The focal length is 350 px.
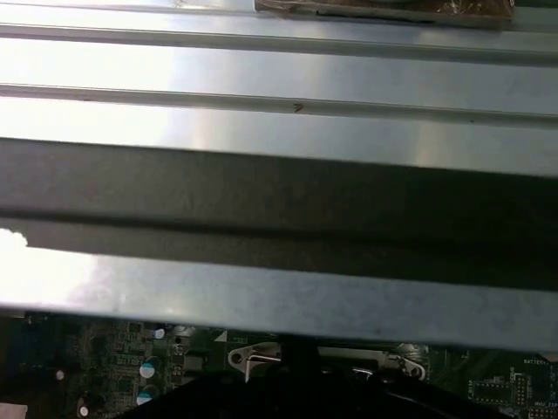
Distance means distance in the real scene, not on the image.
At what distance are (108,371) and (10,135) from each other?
161mm

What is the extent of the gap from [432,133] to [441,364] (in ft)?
0.445

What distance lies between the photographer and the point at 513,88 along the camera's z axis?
0.215 metres

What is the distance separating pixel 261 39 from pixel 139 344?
0.199m

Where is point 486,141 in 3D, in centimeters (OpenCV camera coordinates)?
(13.0, -4.5, 21.4)

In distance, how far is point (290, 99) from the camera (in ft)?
0.724

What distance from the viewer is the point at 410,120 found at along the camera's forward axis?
217 millimetres

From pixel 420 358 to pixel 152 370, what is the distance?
0.468 feet

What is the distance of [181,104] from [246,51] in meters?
0.054

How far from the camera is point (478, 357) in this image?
0.600ft

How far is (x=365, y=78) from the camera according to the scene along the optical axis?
8.63 inches

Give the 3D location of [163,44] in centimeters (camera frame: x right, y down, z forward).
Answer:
(-7.6, -11.1, 22.5)

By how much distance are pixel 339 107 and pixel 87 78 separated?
165 millimetres

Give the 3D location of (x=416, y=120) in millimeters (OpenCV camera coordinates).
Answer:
(87, -59, 217)

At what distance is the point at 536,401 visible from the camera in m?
0.181

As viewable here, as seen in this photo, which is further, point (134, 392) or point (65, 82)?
point (65, 82)

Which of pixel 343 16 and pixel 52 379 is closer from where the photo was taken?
pixel 52 379

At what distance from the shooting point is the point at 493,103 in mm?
215

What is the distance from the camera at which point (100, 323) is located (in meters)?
0.189

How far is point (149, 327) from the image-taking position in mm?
187

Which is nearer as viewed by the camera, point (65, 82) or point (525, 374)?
point (525, 374)
